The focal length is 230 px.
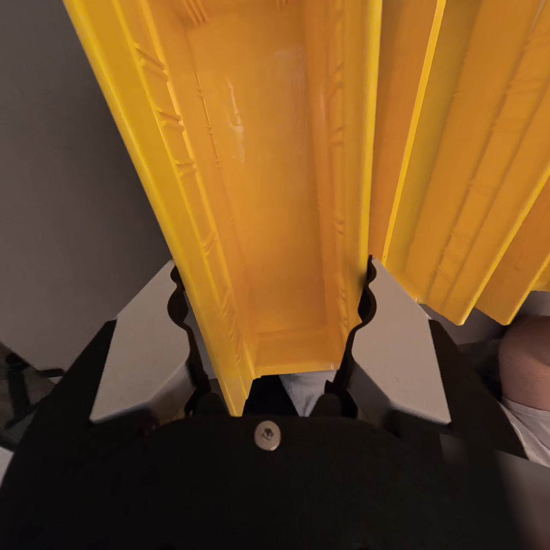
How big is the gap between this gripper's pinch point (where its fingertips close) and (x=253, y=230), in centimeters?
6.2

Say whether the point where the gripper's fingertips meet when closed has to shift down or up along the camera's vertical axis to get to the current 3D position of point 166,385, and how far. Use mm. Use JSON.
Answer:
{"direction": "down", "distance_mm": 45}

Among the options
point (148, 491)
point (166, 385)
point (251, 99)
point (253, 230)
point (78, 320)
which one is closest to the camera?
point (148, 491)

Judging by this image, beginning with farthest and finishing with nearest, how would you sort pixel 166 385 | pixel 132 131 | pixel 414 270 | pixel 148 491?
1. pixel 414 270
2. pixel 132 131
3. pixel 166 385
4. pixel 148 491

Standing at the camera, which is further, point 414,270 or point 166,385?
point 414,270

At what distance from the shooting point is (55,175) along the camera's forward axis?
0.228m

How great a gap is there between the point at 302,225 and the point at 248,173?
0.061 m

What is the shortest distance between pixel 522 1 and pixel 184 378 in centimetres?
29.9

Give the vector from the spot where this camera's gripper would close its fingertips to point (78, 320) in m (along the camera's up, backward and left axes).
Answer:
(-0.081, -0.186, 0.287)

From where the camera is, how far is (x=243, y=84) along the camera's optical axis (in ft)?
0.512

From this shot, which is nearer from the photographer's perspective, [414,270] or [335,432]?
[335,432]

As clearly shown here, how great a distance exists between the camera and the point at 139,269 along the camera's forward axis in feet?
0.973

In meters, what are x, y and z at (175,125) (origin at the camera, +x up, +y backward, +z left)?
(0.079, -0.123, 0.053)

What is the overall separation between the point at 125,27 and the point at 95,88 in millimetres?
145

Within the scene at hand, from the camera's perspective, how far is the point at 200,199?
0.465ft

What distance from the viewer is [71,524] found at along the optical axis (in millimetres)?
39

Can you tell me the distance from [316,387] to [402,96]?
22.87 inches

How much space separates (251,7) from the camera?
0.138m

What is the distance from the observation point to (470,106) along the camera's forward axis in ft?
0.647

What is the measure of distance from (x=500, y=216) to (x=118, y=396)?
0.274 m

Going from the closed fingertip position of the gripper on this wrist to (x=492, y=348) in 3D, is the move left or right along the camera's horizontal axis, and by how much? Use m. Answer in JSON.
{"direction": "right", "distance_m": 0.474}

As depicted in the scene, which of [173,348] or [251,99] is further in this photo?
[251,99]

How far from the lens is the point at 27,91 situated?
0.191 meters

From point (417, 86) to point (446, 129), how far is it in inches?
5.22

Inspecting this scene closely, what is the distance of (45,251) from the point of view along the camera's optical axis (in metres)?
0.272

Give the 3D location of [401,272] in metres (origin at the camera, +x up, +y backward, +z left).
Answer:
(0.003, -0.318, -0.174)

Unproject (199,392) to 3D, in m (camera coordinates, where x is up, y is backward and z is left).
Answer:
(-0.040, -0.079, 0.026)
